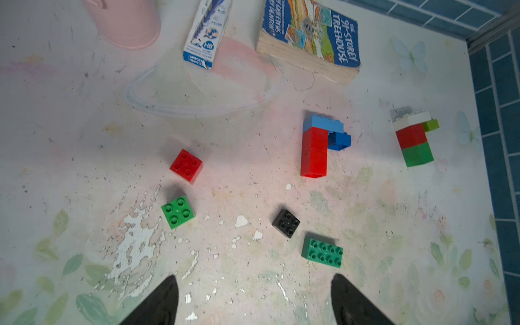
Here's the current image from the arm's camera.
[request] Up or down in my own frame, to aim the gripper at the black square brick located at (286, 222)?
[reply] Down.
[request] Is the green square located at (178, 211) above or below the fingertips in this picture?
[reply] Above.
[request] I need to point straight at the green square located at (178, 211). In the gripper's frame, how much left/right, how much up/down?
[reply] Left: 100 millimetres, down: 61 millimetres.
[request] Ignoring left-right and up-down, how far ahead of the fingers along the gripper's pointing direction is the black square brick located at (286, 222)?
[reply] 164 millimetres.
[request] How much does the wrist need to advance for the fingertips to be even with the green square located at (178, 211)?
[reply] 130 millimetres.
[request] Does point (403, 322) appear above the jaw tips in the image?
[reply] No.
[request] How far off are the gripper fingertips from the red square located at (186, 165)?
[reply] 190 millimetres.
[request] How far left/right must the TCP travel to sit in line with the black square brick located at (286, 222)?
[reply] Right: 51 millimetres.
